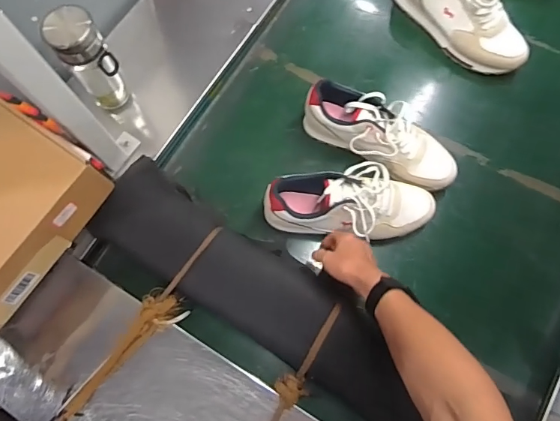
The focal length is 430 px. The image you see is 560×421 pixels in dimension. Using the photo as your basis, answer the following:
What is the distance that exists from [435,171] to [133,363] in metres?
0.59

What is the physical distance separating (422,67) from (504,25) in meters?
0.16

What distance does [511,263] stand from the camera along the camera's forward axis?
75.6cm

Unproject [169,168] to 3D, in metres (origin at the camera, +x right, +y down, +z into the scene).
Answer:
(-0.214, -0.081, 0.819)

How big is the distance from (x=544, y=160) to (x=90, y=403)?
953 mm

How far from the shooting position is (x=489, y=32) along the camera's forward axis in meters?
0.82

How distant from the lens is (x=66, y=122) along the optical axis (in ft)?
1.99

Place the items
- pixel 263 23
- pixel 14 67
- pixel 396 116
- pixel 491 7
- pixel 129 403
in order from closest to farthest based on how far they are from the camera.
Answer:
1. pixel 14 67
2. pixel 129 403
3. pixel 396 116
4. pixel 491 7
5. pixel 263 23

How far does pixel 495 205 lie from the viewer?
791 millimetres

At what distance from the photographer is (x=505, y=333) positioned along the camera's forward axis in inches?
28.30

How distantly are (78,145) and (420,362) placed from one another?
0.58 metres

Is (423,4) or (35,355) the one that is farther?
(423,4)

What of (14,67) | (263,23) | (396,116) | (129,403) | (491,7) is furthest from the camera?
(263,23)

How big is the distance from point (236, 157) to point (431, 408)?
1.778 feet

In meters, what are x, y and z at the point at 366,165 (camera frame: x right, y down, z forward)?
(0.144, -0.074, 0.706)

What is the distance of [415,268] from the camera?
2.510 feet

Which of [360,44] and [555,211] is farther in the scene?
[360,44]

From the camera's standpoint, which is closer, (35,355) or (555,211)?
(35,355)

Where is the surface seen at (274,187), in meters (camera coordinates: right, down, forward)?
(-0.009, -0.038, 0.697)

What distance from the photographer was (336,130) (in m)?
0.75

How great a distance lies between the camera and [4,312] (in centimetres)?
56.9

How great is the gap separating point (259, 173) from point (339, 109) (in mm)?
199

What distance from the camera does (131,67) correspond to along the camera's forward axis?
93.1 centimetres
